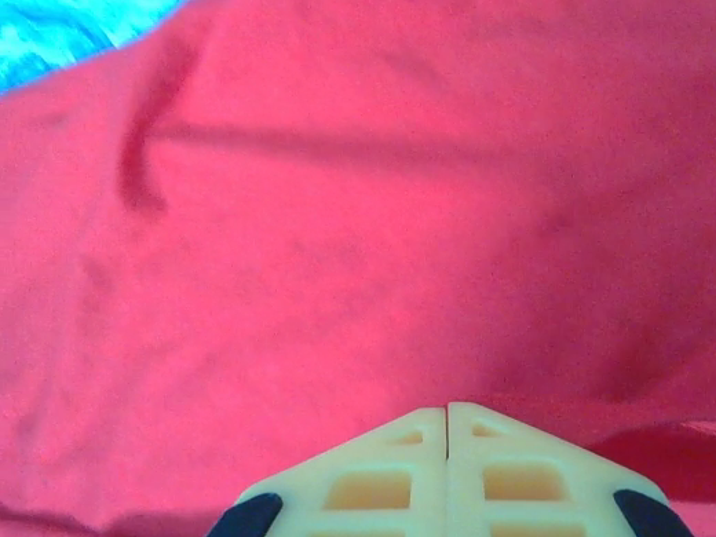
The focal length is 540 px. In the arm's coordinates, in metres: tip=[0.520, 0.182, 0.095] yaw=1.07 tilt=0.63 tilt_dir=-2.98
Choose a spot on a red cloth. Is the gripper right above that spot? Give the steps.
Red cloth: at (528, 159)
Where the gripper would land: (544, 356)
Error right in the picture: about -0.003 m
Error up in the picture: about 0.059 m
Picture right, in the arm's axes = (cos(yaw), sin(yaw)) = (cos(1.07), sin(1.07)) = (0.480, 0.877)
Picture up, in the arm's axes = (-sin(yaw), cos(yaw)) = (-0.877, 0.480)
Move = error right * picture right + error up * picture up = -0.003 * (0.480, 0.877) + 0.059 * (-0.877, 0.480) = (-0.053, 0.026) m
New position = tip + move = (0.520, 0.182) + (-0.053, 0.026) = (0.467, 0.208) m
Distance to move = sqrt((-0.053)^2 + 0.026^2) = 0.059 m
Lined up (within 0.02 m)? 0.059 >= 0.02, so no
